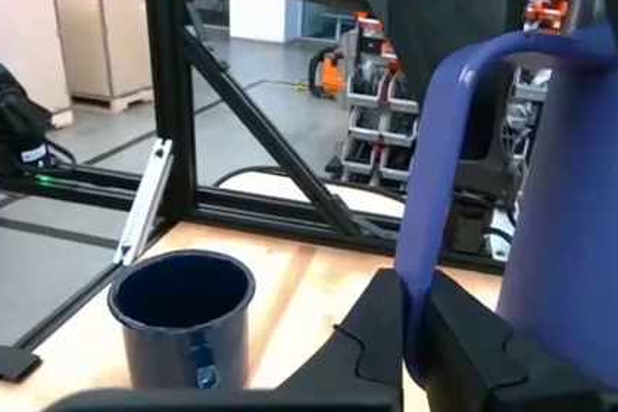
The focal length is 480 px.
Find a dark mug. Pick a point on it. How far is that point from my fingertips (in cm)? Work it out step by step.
Where the fingertips would meet: pixel (408, 289), depth ~ 10.9 cm
Dark mug: pixel (181, 293), depth ~ 38.2 cm
Forward = object depth - fingertip depth = 38.2 - 10.9 = 27.3 cm
Right of the fingertips ~ -15.6 cm
Down from the fingertips ~ 5.0 cm
Total distance = sqrt(forward**2 + right**2 + down**2) = sqrt(27.3**2 + (-15.6)**2 + 5.0**2) = 31.8 cm
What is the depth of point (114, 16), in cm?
338.2
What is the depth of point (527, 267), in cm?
9.8
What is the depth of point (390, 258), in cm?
57.4
